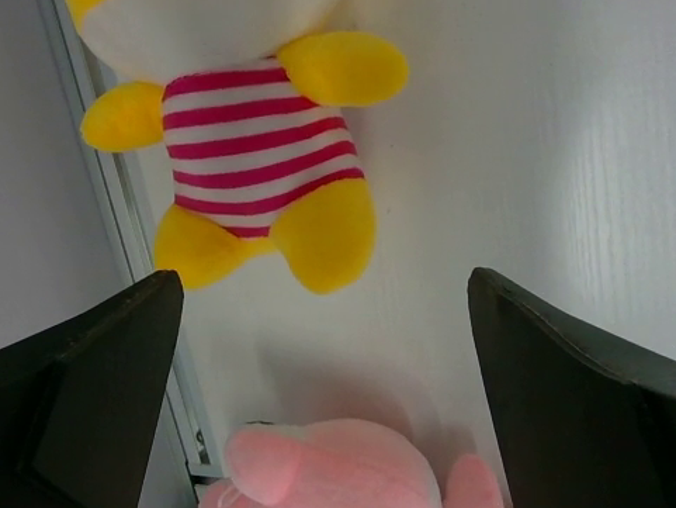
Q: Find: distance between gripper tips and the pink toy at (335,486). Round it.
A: about 13 cm
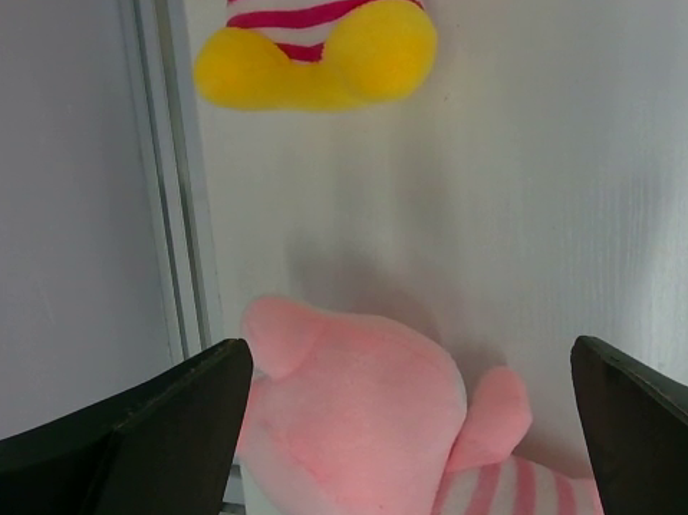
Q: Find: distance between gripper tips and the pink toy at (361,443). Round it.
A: about 8 cm
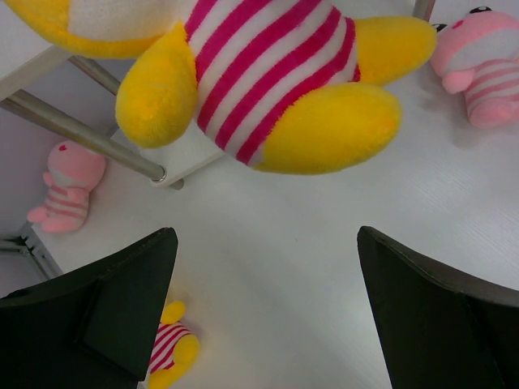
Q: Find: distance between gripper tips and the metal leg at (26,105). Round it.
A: about 29 cm
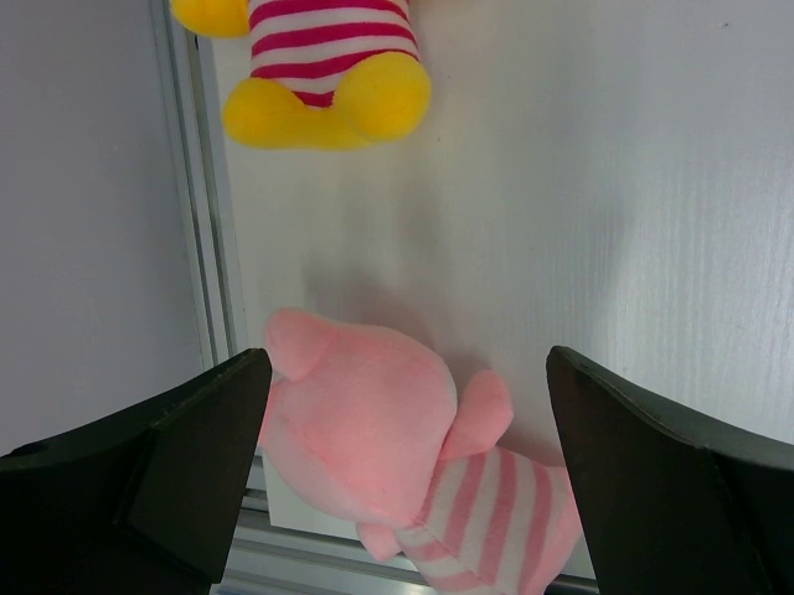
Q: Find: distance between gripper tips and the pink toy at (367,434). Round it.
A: about 8 cm
